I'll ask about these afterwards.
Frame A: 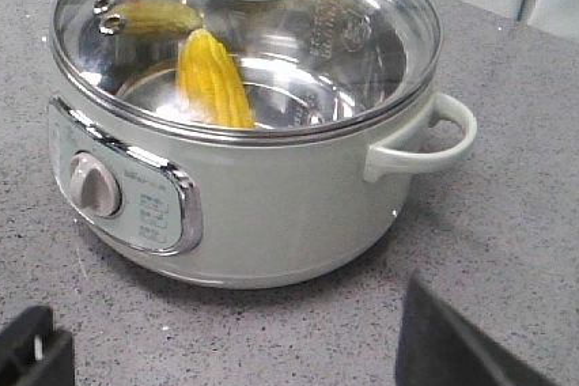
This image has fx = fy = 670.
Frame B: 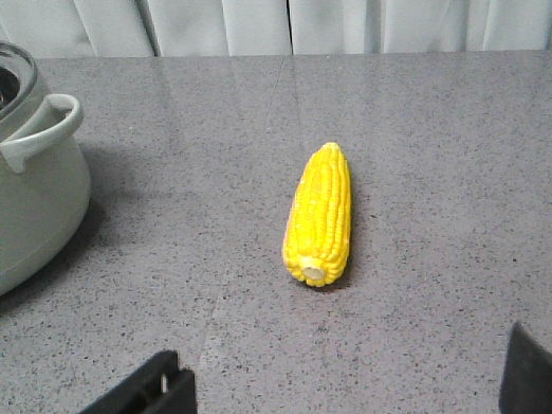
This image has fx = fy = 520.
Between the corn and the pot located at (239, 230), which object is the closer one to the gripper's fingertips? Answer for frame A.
pot
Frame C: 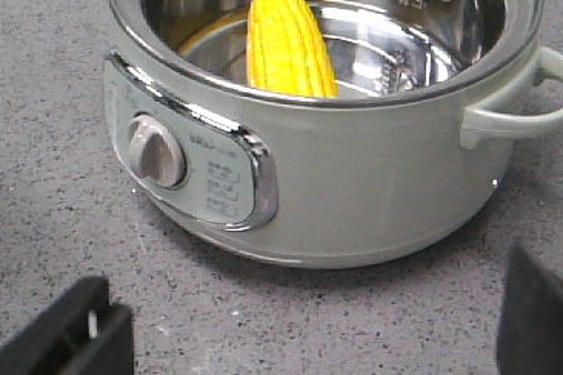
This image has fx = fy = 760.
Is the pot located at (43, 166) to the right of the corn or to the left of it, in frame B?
left
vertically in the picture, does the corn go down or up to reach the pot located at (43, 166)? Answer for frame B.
up
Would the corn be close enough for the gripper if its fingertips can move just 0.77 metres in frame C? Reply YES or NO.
YES
